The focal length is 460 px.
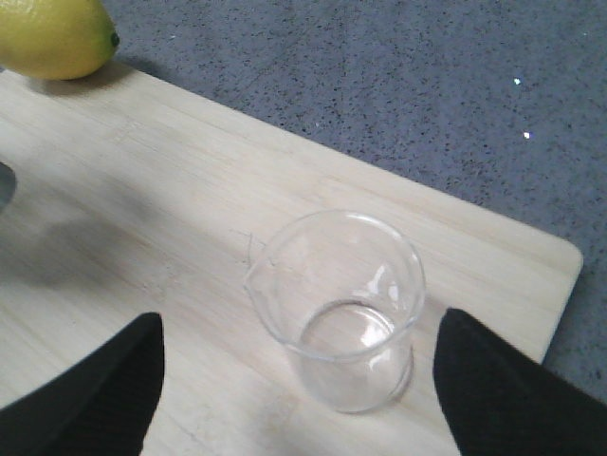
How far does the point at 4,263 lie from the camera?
229 millimetres

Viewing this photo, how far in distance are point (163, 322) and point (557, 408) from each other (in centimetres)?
16.1

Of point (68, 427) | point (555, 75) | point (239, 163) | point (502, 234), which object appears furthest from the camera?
point (555, 75)

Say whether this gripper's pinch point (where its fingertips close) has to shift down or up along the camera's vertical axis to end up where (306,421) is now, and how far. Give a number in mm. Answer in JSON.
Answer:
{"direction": "down", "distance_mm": 41}

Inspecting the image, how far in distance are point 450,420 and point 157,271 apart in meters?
0.149

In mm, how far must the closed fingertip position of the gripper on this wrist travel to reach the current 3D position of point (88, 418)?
55

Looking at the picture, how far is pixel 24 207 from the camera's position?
251mm

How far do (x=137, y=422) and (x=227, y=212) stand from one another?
14.2cm

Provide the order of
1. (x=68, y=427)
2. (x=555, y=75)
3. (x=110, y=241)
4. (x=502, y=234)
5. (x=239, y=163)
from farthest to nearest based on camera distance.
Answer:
(x=555, y=75), (x=239, y=163), (x=110, y=241), (x=502, y=234), (x=68, y=427)

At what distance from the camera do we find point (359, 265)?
0.202 meters

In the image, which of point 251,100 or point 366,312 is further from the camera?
point 251,100

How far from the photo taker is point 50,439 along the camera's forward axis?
0.065 meters

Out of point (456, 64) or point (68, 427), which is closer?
point (68, 427)

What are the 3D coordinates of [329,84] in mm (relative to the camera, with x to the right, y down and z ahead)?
(15, -89, 310)

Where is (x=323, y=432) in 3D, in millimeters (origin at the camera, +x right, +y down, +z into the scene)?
(6, 75, 163)

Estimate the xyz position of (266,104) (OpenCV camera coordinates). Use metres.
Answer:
(-0.027, -0.074, 0.306)

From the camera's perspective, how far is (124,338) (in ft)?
0.318

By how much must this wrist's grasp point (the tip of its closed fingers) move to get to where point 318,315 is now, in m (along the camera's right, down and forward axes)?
(0.004, 0.008, 0.073)

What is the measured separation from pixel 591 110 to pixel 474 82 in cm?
6.7

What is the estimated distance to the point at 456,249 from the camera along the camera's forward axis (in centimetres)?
20.0

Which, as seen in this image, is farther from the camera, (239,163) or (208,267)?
(239,163)

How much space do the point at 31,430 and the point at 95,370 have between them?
0.060ft

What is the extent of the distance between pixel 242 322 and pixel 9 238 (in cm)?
13.6

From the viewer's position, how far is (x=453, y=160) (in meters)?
0.256

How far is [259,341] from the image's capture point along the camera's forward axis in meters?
0.187

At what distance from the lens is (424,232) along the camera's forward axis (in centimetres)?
20.8

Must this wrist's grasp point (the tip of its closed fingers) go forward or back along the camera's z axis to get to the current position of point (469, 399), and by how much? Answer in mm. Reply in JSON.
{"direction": "back", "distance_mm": 19}
